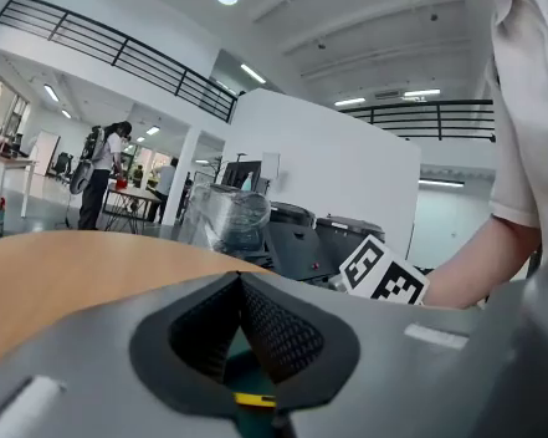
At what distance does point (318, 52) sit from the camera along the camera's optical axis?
14.835 feet

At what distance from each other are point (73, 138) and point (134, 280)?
25.858ft

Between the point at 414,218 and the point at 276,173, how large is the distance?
1.760 m

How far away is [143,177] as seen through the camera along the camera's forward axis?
22.490 ft

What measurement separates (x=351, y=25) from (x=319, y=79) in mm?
2434

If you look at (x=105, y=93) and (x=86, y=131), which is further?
(x=86, y=131)

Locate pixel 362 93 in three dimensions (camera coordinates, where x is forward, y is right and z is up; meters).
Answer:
(5.708, 3.397, 4.342)

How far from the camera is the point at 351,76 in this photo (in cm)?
521.4

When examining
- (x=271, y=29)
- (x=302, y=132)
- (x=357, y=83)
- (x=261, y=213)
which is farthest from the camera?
(x=357, y=83)

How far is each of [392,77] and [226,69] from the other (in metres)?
5.599

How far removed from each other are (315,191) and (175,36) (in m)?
4.537

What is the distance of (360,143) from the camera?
2.220 meters

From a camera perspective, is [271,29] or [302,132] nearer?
[302,132]

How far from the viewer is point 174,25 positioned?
2451 millimetres

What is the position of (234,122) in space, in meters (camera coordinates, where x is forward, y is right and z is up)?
(4.000, -0.910, 2.292)

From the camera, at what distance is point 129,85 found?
7.546ft

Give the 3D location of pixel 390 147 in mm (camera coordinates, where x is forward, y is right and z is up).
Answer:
(2000, 1417, 785)

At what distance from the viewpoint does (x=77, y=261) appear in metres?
0.321

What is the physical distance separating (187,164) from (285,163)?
2.221 m

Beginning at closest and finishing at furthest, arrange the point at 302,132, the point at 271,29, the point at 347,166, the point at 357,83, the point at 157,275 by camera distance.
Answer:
the point at 157,275 < the point at 347,166 < the point at 302,132 < the point at 271,29 < the point at 357,83

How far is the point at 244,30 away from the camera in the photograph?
143.97 inches

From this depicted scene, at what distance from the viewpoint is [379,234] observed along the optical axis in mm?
1447

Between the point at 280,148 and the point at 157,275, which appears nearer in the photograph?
the point at 157,275
